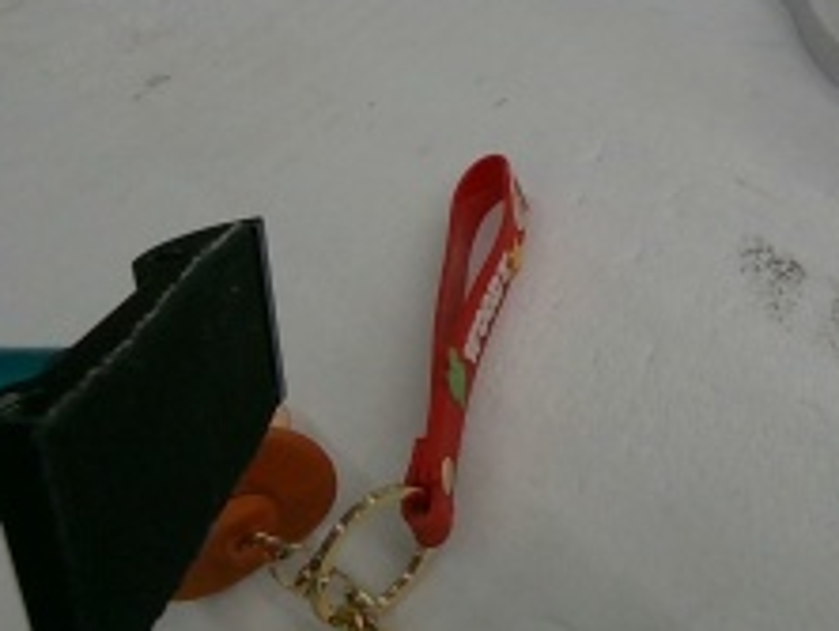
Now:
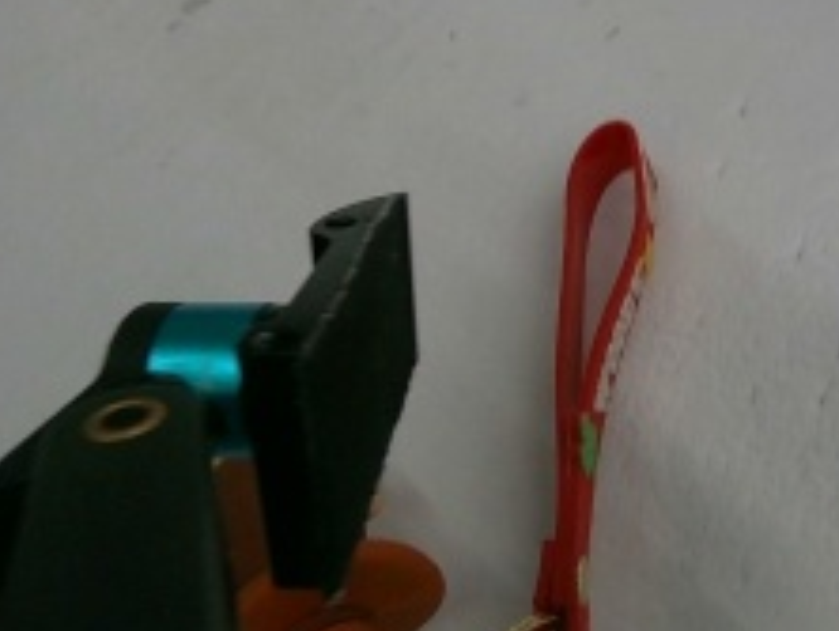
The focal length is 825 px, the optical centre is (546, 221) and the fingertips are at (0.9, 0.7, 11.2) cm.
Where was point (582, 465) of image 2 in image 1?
[450, 388]
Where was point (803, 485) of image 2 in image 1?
[630, 419]
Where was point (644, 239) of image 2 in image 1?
[511, 242]
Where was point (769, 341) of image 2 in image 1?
[610, 319]
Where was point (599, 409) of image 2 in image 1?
[468, 358]
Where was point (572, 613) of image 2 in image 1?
[437, 494]
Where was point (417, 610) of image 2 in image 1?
[315, 500]
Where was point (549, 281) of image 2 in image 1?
[434, 278]
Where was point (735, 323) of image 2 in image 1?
[584, 306]
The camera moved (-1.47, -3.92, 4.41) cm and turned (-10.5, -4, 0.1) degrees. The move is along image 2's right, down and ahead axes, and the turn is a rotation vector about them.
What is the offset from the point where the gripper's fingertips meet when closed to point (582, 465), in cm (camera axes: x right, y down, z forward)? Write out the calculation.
In image 1: (450, 388)
Lens distortion: small
With the camera's turn undone = (450, 388) rotated by (10.5, 4, -0.1) degrees = (510, 234)
Shift in y = 234 - 465 = -231 px
Pixels from centre = 234 - 221 = 13 px
Depth = (focal length * move down - pixels from centre * move ahead) / shift = (825 * (-3.92) - 13 * 4.41) / (-231) = (-3234 - 57.33) / (-231) = -3291.33 / (-231) = 14.2 cm
Right of the camera = (x - centre x) * depth / focal length = (582 - 546) * 14.2 / 825 = 0.6 cm
Down from the camera = (y - centre y) * depth / focal length = (465 - 221) * 14.2 / 825 = 4.2 cm
Offset = (right, down, depth) - fingertips = (0.6, 4.2, 14.2) - (0.9, 0.7, 11.2) = (-0.3, 3.5, 3.0) cm
If I closed now, would that point be between the fingertips? no
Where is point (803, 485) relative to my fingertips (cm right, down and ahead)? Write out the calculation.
In image 1: (630, 419)
Lens distortion: small
With the camera's turn undone = (630, 419) rotated by (10.5, 4, -0.1) degrees = (686, 265)
Shift in y = 265 - 485 = -220 px
Pixels from centre = 265 - 221 = 44 px
Depth = (focal length * move down - pixels from centre * move ahead) / shift = (825 * (-3.92) - 44 * 4.41) / (-220) = (-3234 - 194.04) / (-220) = -3428.04 / (-220) = 15.6 cm
Right of the camera = (x - centre x) * depth / focal length = (803 - 546) * 15.6 / 825 = 4.9 cm
Down from the camera = (y - centre y) * depth / focal length = (485 - 221) * 15.6 / 825 = 5.0 cm
Offset = (right, down, depth) - fingertips = (4.9, 5.0, 15.6) - (0.9, 0.7, 11.2) = (4.0, 4.3, 4.4) cm
If I closed now, would that point be between the fingertips? no
